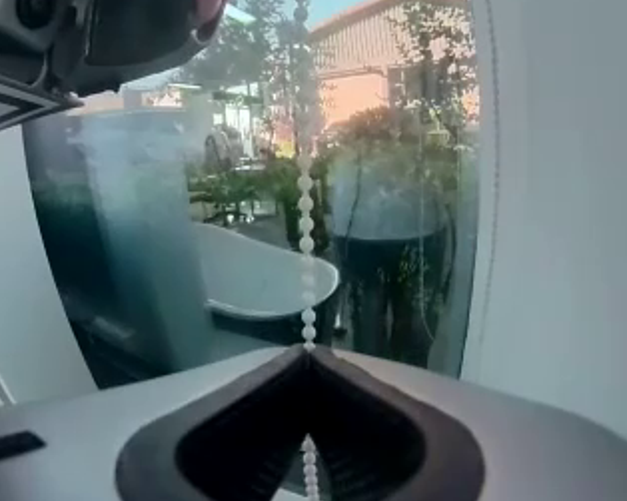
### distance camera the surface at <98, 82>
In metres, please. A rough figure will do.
Roughly 0.10 metres.

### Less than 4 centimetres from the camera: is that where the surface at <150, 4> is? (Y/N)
N

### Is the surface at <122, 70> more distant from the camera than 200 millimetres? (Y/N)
N

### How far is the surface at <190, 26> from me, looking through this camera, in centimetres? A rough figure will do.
Approximately 9 centimetres.

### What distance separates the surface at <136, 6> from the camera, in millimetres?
It's about 81 millimetres away.

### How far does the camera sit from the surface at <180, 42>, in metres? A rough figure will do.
Close to 0.10 metres.

